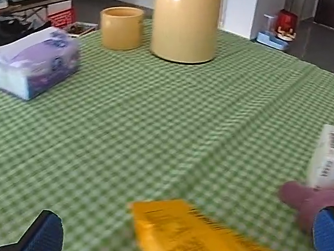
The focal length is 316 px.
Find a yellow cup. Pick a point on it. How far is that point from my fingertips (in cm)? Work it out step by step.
Where the fingertips would meet: at (187, 205), depth: about 13.1 cm
Yellow cup: at (121, 28), depth: about 63.6 cm
Ahead = object depth - fingertip depth = 63.6 - 13.1 = 50.5 cm
Right of the fingertips: about -14.0 cm
Down from the fingertips: about -23.5 cm
Total distance = sqrt(ahead^2 + right^2 + down^2) = sqrt(50.5^2 + (-14.0)^2 + (-23.5)^2) = 57.4 cm
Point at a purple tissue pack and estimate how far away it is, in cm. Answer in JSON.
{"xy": [35, 68], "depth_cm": 44.6}
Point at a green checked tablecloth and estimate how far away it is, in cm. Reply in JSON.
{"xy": [108, 138], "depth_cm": 40.4}
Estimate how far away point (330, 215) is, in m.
0.10
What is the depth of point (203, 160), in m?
0.39
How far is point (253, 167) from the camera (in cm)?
38.8
